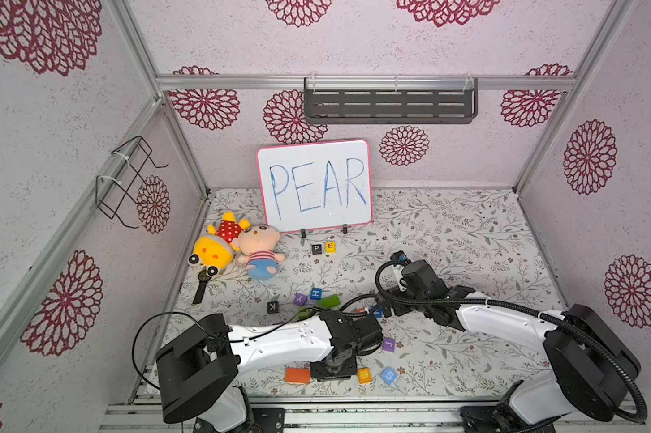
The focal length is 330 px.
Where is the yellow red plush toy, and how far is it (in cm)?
(214, 251), 98.4 cm
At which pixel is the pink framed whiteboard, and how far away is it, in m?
(316, 185), 1.062 m
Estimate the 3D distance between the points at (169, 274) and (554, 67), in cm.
130.3
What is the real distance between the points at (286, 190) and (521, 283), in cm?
76.5
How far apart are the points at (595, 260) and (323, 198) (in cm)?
79.7
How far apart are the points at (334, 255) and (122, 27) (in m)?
0.814
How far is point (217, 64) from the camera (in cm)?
91.6
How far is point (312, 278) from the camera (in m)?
1.004
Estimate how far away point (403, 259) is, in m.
0.803
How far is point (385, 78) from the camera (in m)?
0.937
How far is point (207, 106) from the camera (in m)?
1.021
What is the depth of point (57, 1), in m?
0.645
